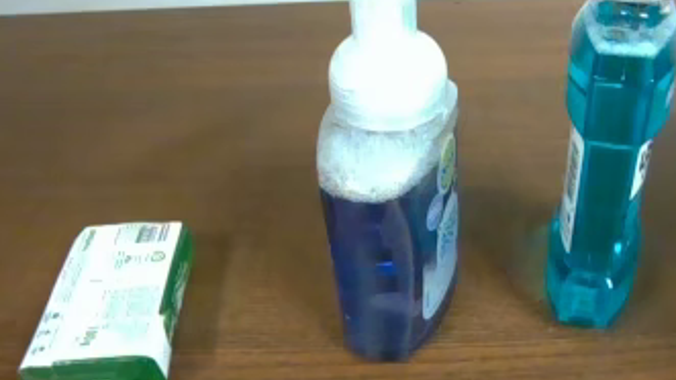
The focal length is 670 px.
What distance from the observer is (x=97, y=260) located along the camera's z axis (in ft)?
1.071

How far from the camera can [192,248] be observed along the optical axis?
1.200 ft

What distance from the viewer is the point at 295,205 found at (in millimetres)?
383

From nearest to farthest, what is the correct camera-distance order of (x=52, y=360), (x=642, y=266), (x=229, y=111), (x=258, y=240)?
(x=52, y=360)
(x=642, y=266)
(x=258, y=240)
(x=229, y=111)

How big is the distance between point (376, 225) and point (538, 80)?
273 mm

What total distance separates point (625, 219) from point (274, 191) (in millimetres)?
210

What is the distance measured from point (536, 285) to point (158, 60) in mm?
375

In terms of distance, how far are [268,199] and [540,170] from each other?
6.25 inches

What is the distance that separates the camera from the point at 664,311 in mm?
284

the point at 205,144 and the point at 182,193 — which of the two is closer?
the point at 182,193

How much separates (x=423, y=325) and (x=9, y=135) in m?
0.350

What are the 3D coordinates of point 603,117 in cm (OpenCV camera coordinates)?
(9.2, -2.5, 22.4)

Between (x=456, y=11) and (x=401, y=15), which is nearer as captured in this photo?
(x=401, y=15)

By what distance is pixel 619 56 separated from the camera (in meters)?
0.210

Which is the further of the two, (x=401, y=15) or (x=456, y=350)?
(x=456, y=350)

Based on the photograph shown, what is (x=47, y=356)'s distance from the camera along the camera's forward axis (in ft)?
0.930

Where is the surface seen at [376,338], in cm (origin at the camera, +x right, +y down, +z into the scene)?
(1.7, 6.3, 27.8)

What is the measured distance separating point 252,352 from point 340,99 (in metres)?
0.134

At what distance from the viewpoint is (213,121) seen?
0.471 meters

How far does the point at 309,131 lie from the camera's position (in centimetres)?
44.4

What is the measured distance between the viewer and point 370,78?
0.712 feet

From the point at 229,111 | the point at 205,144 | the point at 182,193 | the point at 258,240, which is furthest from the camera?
the point at 229,111

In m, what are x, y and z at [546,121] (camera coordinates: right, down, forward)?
(0.134, -0.044, 0.420)
